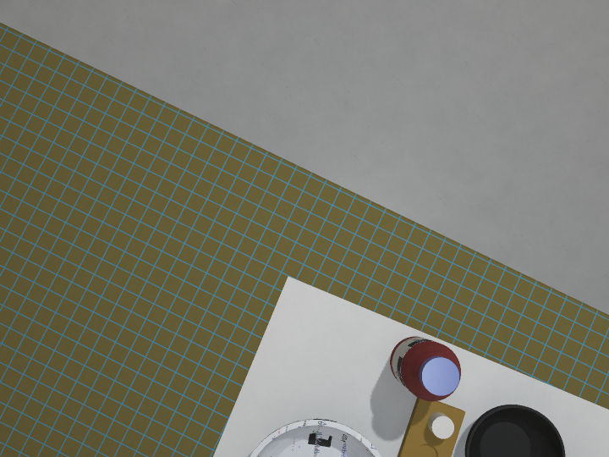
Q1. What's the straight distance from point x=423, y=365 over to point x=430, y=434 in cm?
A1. 12

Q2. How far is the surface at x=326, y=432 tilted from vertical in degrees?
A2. 38

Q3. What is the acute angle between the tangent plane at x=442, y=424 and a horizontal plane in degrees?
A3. 0

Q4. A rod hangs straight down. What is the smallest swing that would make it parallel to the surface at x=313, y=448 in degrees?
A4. 90

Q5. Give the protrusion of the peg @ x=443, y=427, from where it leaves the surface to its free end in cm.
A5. 2

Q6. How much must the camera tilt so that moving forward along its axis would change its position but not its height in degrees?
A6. 84

